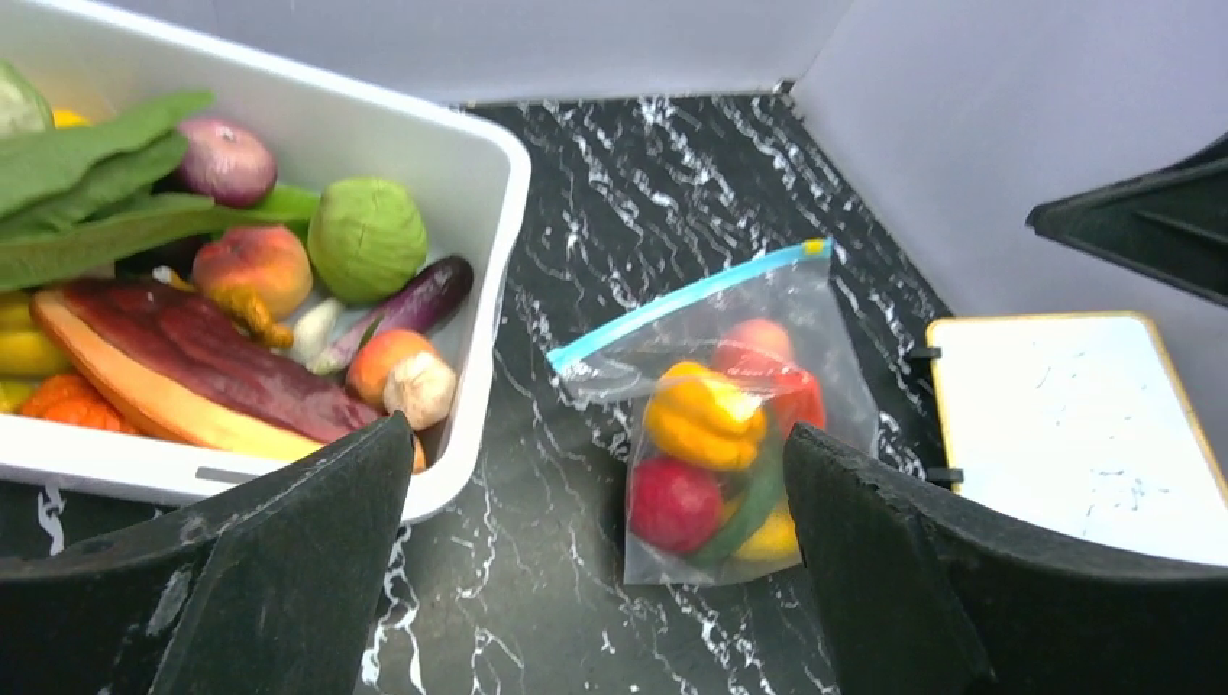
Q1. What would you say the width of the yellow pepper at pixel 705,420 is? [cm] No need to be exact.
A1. To fit around the yellow pepper at pixel 705,420, the fingers should spread 8cm.

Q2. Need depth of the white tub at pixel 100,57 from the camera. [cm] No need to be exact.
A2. In camera coordinates, the white tub at pixel 100,57 has a depth of 43cm.

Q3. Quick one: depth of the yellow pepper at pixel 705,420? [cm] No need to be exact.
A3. Seen from the camera, the yellow pepper at pixel 705,420 lies at a depth of 44cm.

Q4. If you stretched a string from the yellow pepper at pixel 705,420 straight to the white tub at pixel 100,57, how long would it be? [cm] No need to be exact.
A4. A straight line from the yellow pepper at pixel 705,420 to the white tub at pixel 100,57 would be 49cm long.

